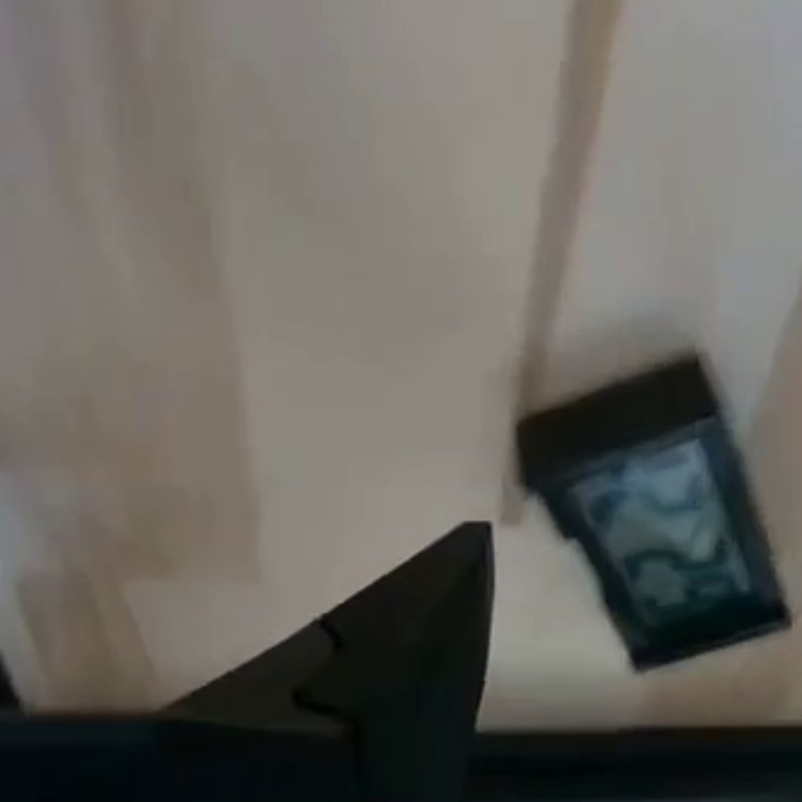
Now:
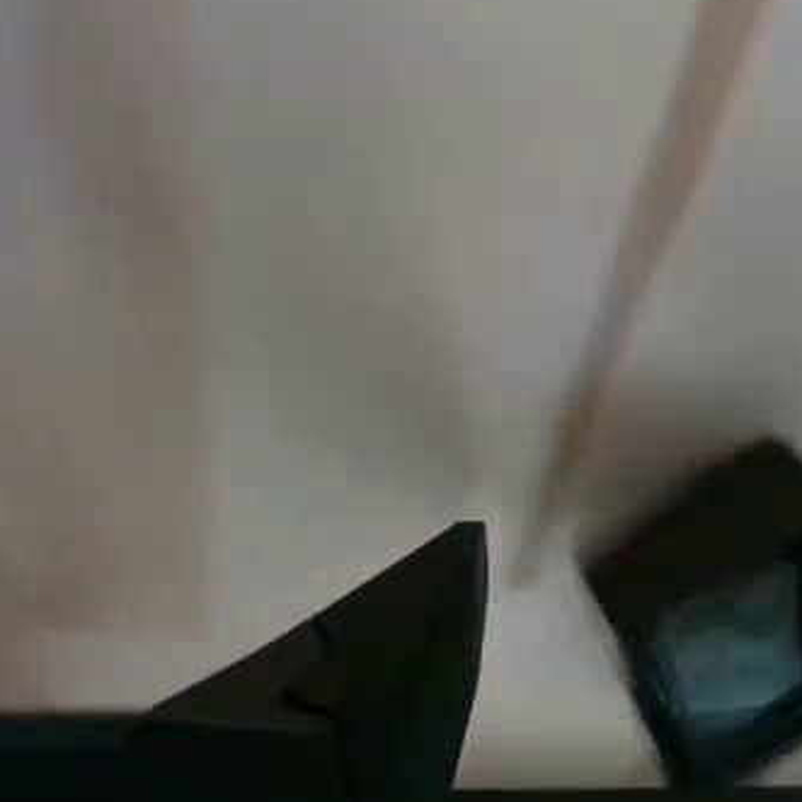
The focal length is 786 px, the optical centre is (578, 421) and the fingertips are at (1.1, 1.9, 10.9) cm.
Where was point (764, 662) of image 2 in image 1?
[688, 548]
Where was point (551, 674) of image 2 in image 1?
[544, 612]
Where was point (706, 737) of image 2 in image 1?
[659, 624]
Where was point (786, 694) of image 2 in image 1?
[723, 588]
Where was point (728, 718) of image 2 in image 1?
[672, 605]
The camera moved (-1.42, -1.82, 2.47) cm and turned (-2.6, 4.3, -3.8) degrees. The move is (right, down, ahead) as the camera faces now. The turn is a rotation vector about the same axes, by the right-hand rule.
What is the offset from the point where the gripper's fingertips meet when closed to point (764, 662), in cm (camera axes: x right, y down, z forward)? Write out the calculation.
Same point in image 1: (688, 548)
Lens distortion: small
Corrected for the turn = (688, 548) rotated by (2.6, -4.3, 3.8) degrees = (621, 516)
Shift in y = 516 - 662 = -146 px
Pixels from centre = 516 - 421 = 95 px
Depth = (focal length * move down - pixels from centre * move ahead) / shift = (786 * (-1.82) - 95 * 2.47) / (-146) = (-1430.52 - 234.65) / (-146) = -1665.17 / (-146) = 11.4 cm
Right of the camera = (x - centre x) * depth / focal length = (764 - 578) * 11.4 / 786 = 2.7 cm
Down from the camera = (y - centre y) * depth / focal length = (662 - 421) * 11.4 / 786 = 3.5 cm
Offset = (right, down, depth) - fingertips = (2.7, 3.5, 11.4) - (1.1, 1.9, 10.9) = (1.6, 1.6, 0.5) cm
Between the fingers? maybe
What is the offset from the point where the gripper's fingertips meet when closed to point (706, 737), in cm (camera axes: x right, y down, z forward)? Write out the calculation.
Same point in image 1: (659, 624)
Lens distortion: small
Corrected for the turn = (659, 624) rotated by (2.6, -4.3, 3.8) degrees = (587, 588)
Shift in y = 588 - 737 = -149 px
Pixels from centre = 588 - 421 = 167 px
Depth = (focal length * move down - pixels from centre * move ahead) / shift = (786 * (-1.82) - 167 * 2.47) / (-149) = (-1430.52 - 412.49) / (-149) = -1843.01 / (-149) = 12.4 cm
Right of the camera = (x - centre x) * depth / focal length = (706 - 578) * 12.4 / 786 = 2.0 cm
Down from the camera = (y - centre y) * depth / focal length = (737 - 421) * 12.4 / 786 = 5.0 cm
Offset = (right, down, depth) - fingertips = (2.0, 5.0, 12.4) - (1.1, 1.9, 10.9) = (0.9, 3.1, 1.5) cm
Between the fingers? no
